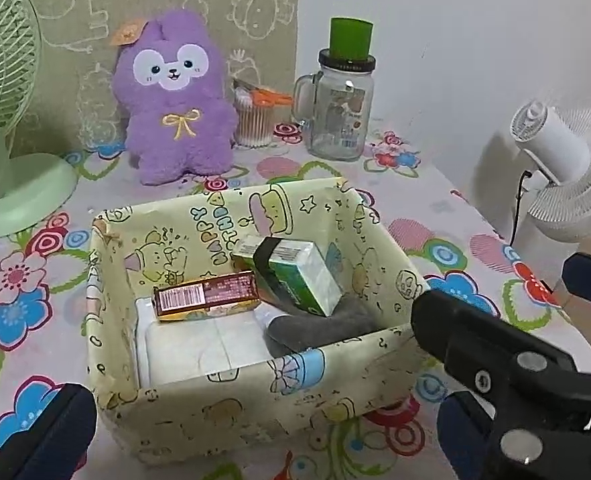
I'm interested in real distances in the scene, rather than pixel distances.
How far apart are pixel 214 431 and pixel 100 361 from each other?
7.2 centimetres

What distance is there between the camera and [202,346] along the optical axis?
0.27 m

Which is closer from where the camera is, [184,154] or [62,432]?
[62,432]

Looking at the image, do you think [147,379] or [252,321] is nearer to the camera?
[147,379]

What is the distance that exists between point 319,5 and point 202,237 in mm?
424

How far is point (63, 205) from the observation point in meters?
0.43

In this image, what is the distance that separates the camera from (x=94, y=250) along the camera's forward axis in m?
0.24

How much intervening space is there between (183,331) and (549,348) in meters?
0.25

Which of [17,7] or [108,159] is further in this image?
[108,159]

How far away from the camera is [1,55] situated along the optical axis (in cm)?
26.4

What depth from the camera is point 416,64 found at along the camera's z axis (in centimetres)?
64.0

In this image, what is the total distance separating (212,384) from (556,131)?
0.71m

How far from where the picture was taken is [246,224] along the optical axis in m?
0.31

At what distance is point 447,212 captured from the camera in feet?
1.56

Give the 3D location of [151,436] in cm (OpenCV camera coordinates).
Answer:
(-7.2, 9.8, 18.2)

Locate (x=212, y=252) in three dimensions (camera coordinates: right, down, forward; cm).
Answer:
(-6.4, 0.9, 31.4)

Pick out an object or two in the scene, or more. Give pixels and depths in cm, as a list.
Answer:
- swab holder (255, 116): 53.0 cm
- purple plush (172, 96): 44.0 cm
- brown snack bar (206, 294): 27.4 cm
- yellow cartoon-print fabric box (259, 392): 18.4 cm
- grey cloth (319, 325): 26.5 cm
- green cup (342, 103): 49.4 cm

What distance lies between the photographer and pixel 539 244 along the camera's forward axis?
1160mm
